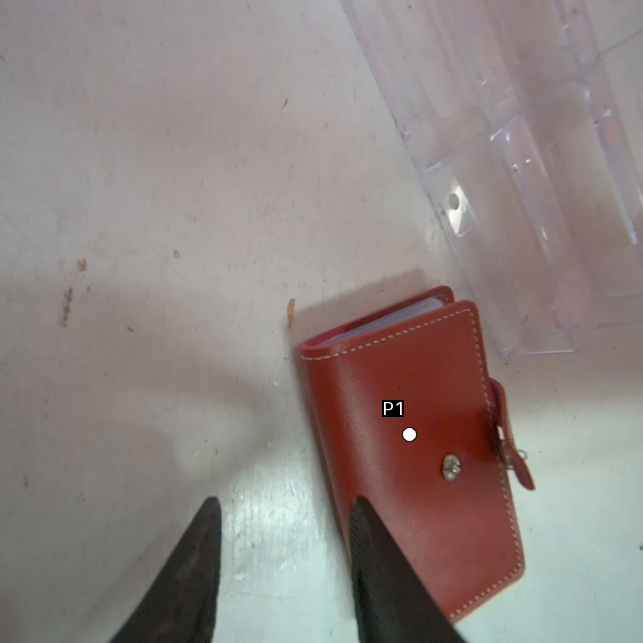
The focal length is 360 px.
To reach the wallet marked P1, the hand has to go right.
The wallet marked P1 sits 124 mm from the camera.
